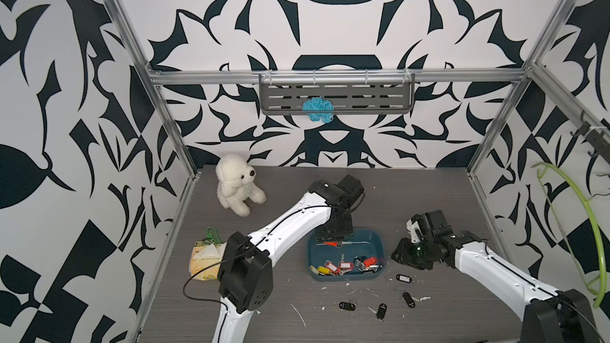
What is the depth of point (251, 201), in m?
1.094
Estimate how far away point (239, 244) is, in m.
0.517
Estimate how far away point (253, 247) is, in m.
0.522
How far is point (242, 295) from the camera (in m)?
0.522
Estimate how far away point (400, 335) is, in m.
0.834
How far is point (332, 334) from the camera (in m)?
0.834
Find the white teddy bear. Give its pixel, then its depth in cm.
(236, 186), 97.9 cm
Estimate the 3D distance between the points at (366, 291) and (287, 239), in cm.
46.6
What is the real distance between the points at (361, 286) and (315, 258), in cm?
16.9
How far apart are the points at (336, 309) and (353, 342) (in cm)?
9.9
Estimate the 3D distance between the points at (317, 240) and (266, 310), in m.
0.280
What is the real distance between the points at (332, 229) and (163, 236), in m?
0.684
